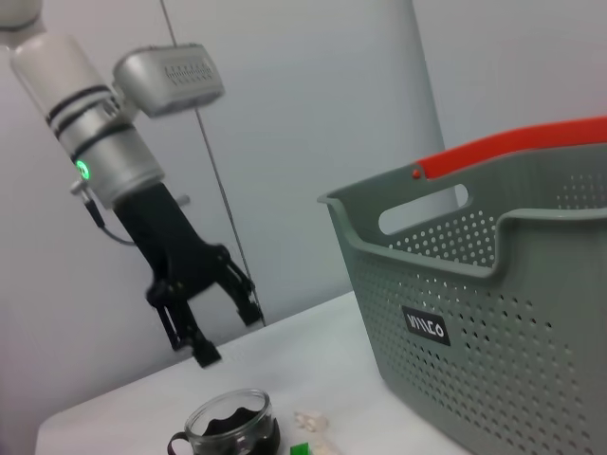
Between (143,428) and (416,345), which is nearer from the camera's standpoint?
(416,345)

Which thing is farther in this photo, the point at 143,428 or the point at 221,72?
the point at 221,72

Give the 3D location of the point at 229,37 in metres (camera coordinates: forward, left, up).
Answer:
(0.785, 0.109, 0.261)

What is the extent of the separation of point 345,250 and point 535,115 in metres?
0.311

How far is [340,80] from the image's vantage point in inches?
33.31

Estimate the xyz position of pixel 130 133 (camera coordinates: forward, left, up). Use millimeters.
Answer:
(490, 152, 82)

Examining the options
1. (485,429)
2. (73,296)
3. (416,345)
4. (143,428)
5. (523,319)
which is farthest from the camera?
(73,296)

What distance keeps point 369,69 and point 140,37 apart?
1.071ft

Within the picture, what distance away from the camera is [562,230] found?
0.263 metres

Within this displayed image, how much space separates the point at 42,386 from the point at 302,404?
389 millimetres

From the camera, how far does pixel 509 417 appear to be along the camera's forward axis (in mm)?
356

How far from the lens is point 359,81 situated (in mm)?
857

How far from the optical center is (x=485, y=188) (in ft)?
2.020

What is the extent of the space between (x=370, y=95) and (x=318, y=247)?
0.243m

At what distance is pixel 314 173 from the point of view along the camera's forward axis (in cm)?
85.2

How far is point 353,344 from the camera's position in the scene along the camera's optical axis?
2.223 ft

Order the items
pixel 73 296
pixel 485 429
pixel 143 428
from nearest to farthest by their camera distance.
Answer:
pixel 485 429 → pixel 143 428 → pixel 73 296

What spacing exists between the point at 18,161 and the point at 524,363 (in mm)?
637

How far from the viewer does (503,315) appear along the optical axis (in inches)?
12.87

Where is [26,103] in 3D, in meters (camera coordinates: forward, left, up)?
(0.711, 0.347, 0.154)

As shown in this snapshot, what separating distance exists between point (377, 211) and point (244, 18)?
14.90 inches

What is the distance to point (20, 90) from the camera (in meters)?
0.707

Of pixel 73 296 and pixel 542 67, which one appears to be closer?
pixel 542 67
